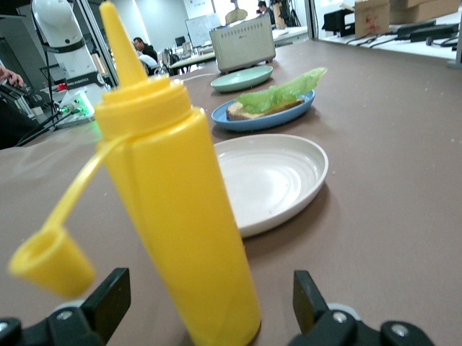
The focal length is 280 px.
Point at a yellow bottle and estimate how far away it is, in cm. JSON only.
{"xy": [164, 169], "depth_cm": 10.0}
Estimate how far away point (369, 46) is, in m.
0.937
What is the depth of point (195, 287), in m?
0.129
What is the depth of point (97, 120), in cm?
10.0
